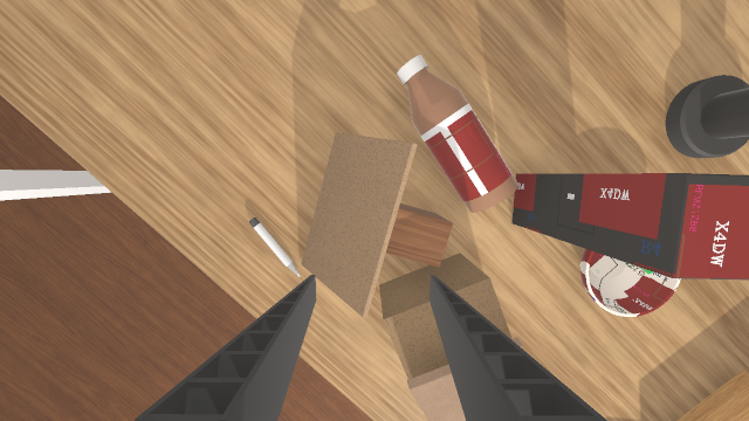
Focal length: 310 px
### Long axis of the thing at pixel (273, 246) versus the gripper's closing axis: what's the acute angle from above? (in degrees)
52 degrees.

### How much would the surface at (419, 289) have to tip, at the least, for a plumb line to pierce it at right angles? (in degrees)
90 degrees.

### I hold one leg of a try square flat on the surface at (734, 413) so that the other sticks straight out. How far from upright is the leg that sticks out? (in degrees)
90 degrees.

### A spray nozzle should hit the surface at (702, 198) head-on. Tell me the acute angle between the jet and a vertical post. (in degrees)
0 degrees.

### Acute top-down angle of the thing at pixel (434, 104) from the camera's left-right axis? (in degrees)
56 degrees.

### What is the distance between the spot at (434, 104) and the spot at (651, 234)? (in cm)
19.5 cm.

